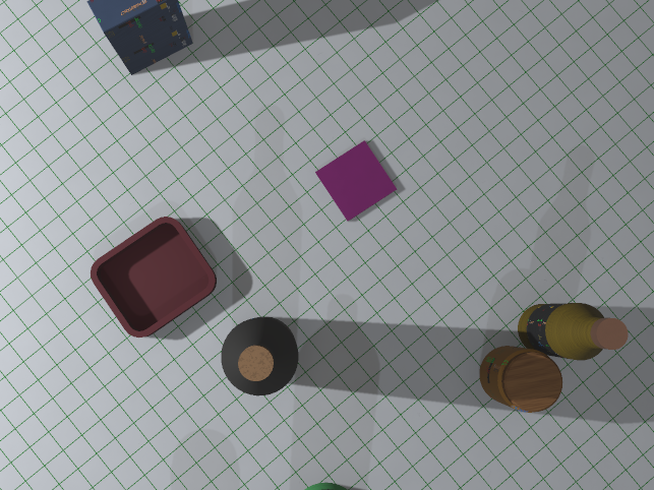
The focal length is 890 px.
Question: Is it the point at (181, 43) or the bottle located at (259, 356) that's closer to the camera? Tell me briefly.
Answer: It's the bottle located at (259, 356).

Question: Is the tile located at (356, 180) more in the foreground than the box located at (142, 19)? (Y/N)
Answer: N

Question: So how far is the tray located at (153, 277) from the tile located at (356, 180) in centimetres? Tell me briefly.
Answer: 26.9 centimetres

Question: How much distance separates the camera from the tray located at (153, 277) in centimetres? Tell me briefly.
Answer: The depth is 105.8 centimetres.

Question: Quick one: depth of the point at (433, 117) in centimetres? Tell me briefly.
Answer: Close to 109.1 centimetres.

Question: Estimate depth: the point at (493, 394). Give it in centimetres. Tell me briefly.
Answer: 101.7 centimetres, roughly.

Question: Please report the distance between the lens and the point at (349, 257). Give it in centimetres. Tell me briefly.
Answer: Roughly 107.3 centimetres.

